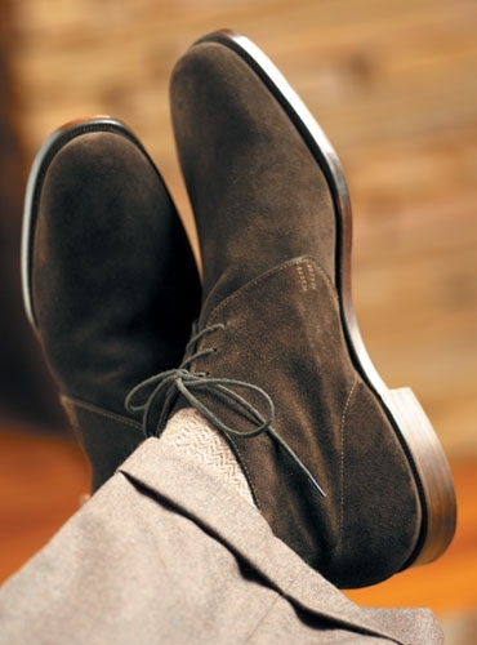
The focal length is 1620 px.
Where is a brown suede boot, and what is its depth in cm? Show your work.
Pixel: (293, 330)
Edge pixels: (204, 40), (370, 582)
Apparent span = sqrt((370 - 204)^2 + (582 - 40)^2) = 567 px
Actual span ≈ 27.0 cm
Depth = focal length * actual span / apparent span = 1620 * 27.0 / 567 = 77.1 cm
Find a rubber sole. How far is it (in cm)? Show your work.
Pixel: (389, 401)
Edge pixels: (239, 34), (447, 545)
Apparent span = sqrt((447 - 239)^2 + (545 - 34)^2) = 552 px
Actual span ≈ 26.1 cm
Depth = focal length * actual span / apparent span = 1620 * 26.1 / 552 = 76.6 cm
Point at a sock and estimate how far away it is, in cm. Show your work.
Pixel: (205, 448)
Edge pixels: (173, 416), (254, 503)
Apparent span = sqrt((254 - 173)^2 + (503 - 416)^2) = 119 px
Actual span ≈ 5.4 cm
Depth = focal length * actual span / apparent span = 1620 * 5.4 / 119 = 73.5 cm
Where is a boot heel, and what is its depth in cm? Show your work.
Pixel: (426, 475)
Edge pixels: (406, 387), (441, 554)
Apparent span = sqrt((441 - 406)^2 + (554 - 387)^2) = 171 px
Actual span ≈ 7.9 cm
Depth = focal length * actual span / apparent span = 1620 * 7.9 / 171 = 74.8 cm
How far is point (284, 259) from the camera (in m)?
0.80
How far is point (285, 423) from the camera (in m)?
0.74
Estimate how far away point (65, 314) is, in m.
0.86
